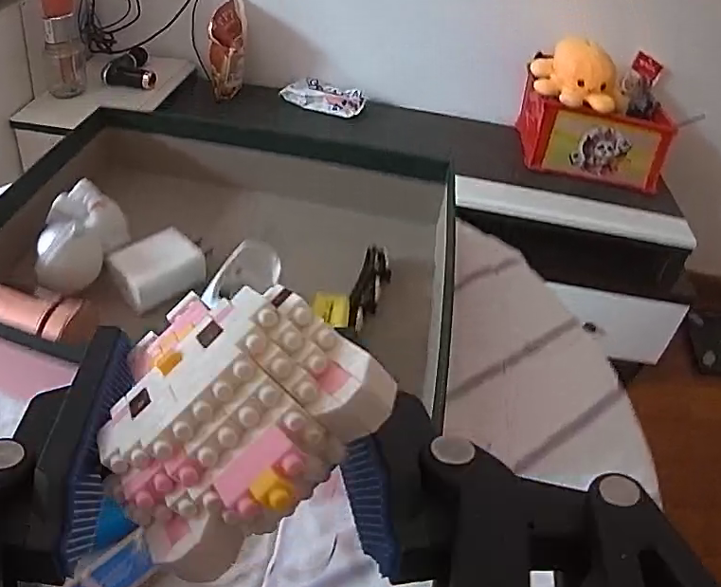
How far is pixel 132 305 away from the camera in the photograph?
334mm

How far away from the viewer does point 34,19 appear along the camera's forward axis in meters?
1.012

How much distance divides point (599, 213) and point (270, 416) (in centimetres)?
115.5

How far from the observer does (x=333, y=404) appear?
0.081m

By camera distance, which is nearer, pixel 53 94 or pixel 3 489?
pixel 3 489

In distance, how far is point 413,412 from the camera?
95mm

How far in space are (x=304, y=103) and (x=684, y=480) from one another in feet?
4.059

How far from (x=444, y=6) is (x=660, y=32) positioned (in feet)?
1.785

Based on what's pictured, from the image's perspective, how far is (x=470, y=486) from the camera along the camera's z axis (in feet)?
0.251

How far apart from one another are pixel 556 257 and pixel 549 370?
86.8 centimetres

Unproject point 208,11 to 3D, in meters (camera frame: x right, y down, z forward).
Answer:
(-0.344, -0.668, 1.242)

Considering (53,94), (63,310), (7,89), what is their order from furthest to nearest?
1. (53,94)
2. (7,89)
3. (63,310)

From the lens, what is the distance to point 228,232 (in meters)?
0.407

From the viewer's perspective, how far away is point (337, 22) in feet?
4.081

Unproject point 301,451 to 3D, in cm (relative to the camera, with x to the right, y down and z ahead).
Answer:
(-0.7, 2.1, 7.7)

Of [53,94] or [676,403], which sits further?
[676,403]

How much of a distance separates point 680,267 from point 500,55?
631mm

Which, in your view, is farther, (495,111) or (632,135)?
(495,111)

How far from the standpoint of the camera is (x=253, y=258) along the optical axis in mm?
311

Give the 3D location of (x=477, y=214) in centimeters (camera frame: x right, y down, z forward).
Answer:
(22.4, -14.2, 109.3)

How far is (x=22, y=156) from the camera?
43.93 inches

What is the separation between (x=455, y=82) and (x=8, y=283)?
1.190 metres

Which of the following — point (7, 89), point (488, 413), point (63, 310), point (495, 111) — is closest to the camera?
point (63, 310)
